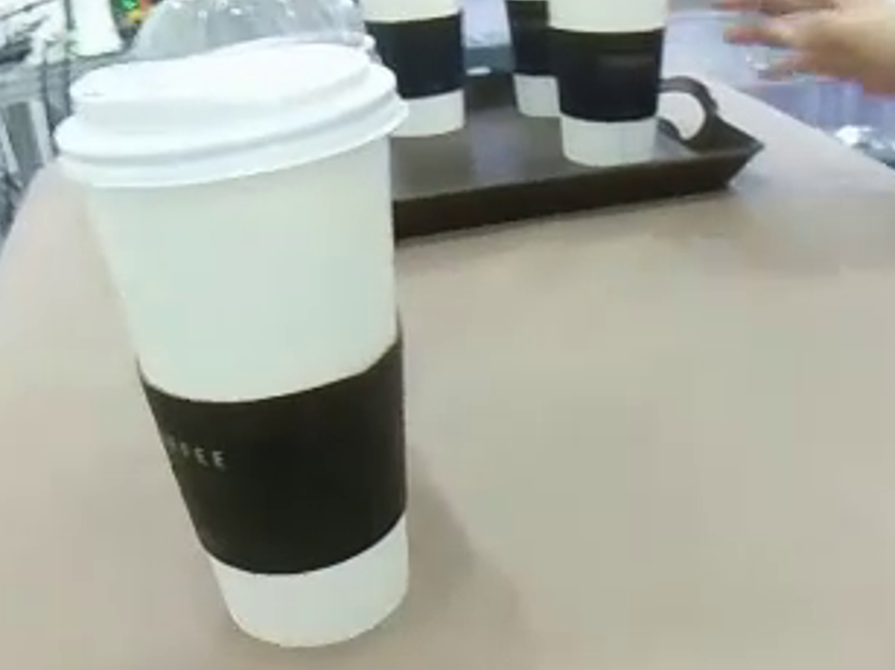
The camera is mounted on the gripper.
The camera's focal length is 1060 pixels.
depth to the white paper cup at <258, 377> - 26 centimeters.
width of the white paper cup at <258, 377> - 7 centimeters.
